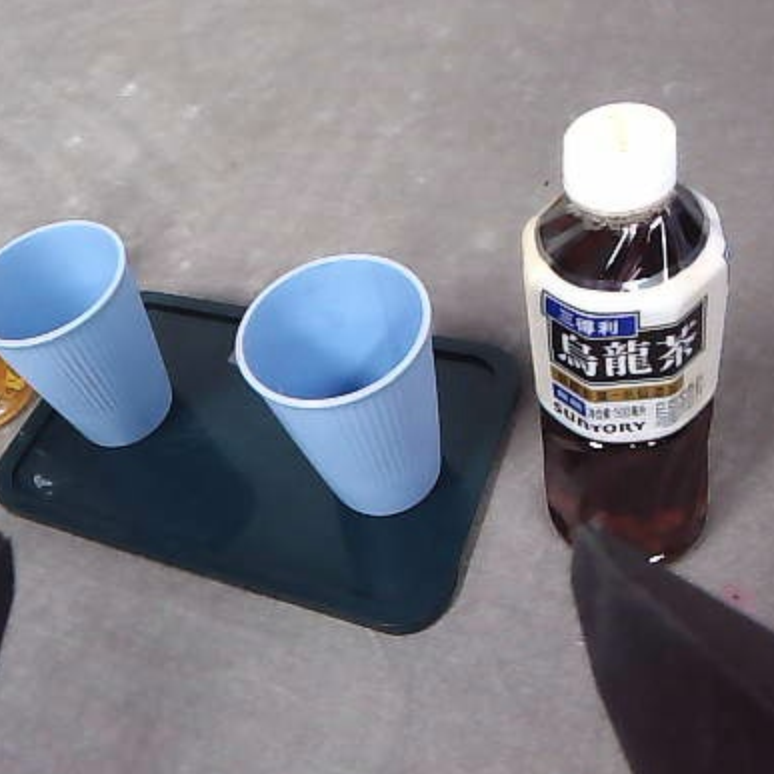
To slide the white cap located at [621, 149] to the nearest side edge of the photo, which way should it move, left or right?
right
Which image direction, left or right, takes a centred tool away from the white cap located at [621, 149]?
left
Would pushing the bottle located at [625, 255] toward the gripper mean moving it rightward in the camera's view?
no
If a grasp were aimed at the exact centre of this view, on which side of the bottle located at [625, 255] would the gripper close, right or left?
left
